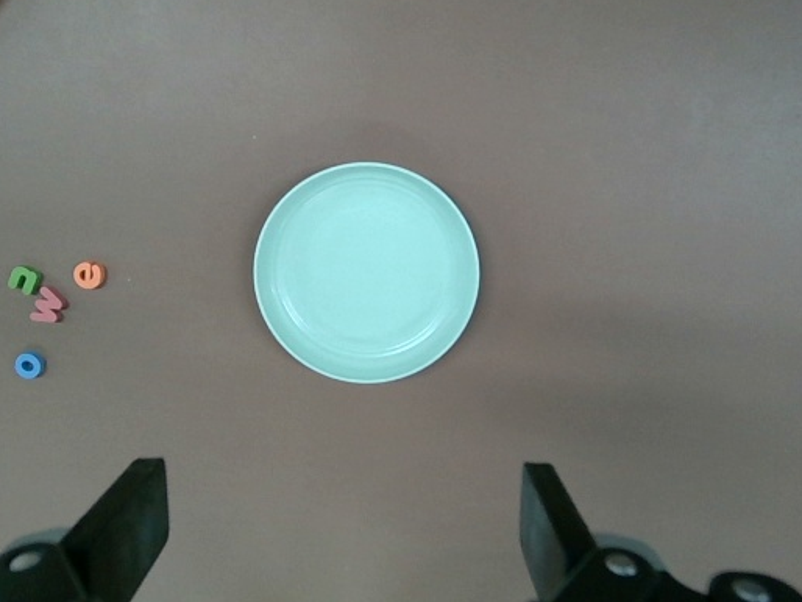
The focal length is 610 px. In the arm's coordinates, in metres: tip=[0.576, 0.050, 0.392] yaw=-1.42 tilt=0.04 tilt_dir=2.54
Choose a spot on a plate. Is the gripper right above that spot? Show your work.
Plate: pixel (365, 258)
Going straight down, the gripper lands at: (385, 259)
Offset right in the picture ≈ -0.018 m
Offset up in the picture ≈ 0.001 m
Picture right, in the arm's axes = (cos(yaw), sin(yaw)) = (cos(-1.42), sin(-1.42)) = (0.150, -0.989)
Picture up, in the arm's axes = (-sin(yaw), cos(yaw)) = (0.989, 0.150)
Move = offset right · picture right + offset up · picture up = -0.018 · (0.150, -0.989) + 0.001 · (0.989, 0.150) = (-0.002, 0.018) m
Target = tip + move = (0.576, 0.050) + (-0.002, 0.018) = (0.574, 0.068) m
Distance to move = √((-0.002)² + 0.018²) = 0.018 m
Lined up (within 0.02 m)? 0.018 < 0.02, so yes
